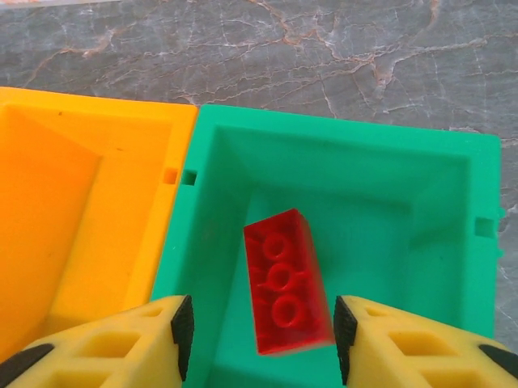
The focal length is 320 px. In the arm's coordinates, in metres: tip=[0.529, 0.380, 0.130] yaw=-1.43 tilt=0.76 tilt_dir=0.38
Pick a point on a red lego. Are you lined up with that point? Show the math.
Red lego: pixel (292, 317)
Going straight down, the gripper lands at: (290, 300)
Error right in the image ≈ 0.001 m
Error up in the image ≈ -0.007 m
Image right, in the arm's axes = (cos(yaw), sin(yaw)) = (cos(-1.43), sin(-1.43)) = (0.140, -0.990)
Image up, in the arm's axes = (-sin(yaw), cos(yaw)) = (0.990, 0.140)
Move = error right × image right + error up × image up = 0.001 × (0.140, -0.990) + (-0.007) × (0.990, 0.140) = (-0.007, -0.002) m
New position = tip + move = (0.529, 0.380) + (-0.007, -0.002) = (0.522, 0.378) m
Length of the move = √((-0.007)² + (-0.002)²) = 0.007 m
Lined up (within 0.02 m)? 0.007 < 0.02, so yes
